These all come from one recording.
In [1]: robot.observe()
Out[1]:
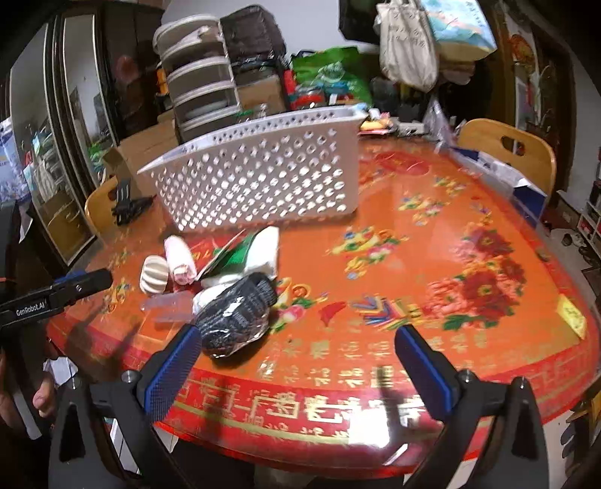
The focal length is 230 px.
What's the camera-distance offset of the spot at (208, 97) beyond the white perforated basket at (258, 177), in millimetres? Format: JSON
{"result_mm": 365}
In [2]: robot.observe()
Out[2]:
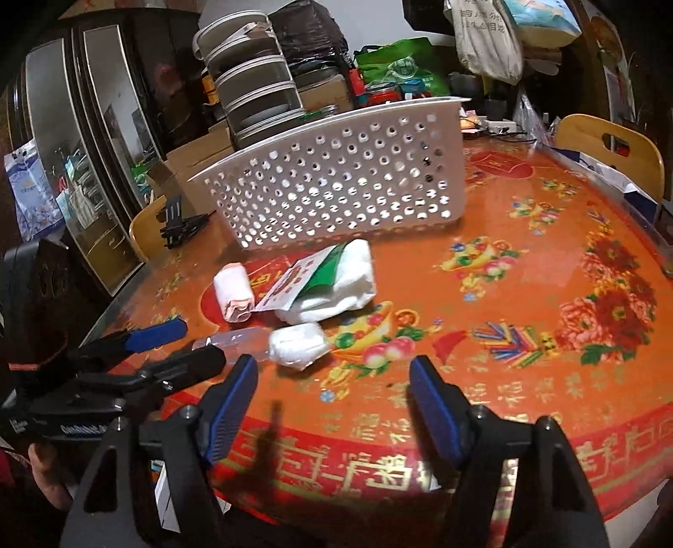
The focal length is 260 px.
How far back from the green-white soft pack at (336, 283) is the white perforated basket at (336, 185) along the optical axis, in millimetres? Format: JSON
{"result_mm": 49}
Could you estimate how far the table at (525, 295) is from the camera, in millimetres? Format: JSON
{"result_mm": 149}
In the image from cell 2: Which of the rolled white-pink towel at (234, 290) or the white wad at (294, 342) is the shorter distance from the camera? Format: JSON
{"result": "white wad"}
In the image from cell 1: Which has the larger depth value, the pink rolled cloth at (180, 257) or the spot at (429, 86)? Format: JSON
{"result": "spot at (429, 86)"}
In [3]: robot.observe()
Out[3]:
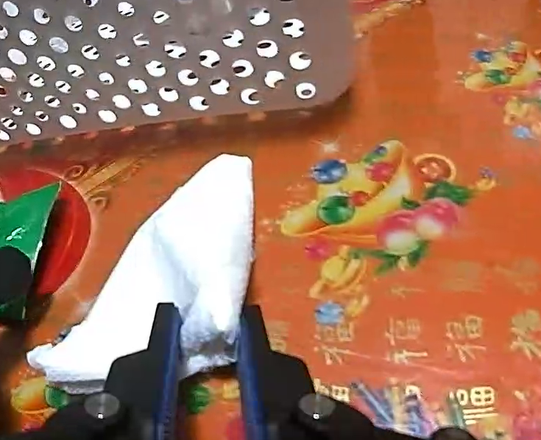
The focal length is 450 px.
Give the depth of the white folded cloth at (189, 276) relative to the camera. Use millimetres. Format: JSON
{"result_mm": 121}
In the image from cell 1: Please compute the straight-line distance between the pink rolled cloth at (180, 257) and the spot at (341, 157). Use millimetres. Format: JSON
{"result_mm": 202}
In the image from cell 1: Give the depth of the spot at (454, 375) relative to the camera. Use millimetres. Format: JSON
{"result_mm": 62}
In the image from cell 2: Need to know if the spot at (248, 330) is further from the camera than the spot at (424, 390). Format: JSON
{"result": true}
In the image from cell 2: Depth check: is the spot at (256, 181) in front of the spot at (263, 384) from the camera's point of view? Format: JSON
{"result": false}
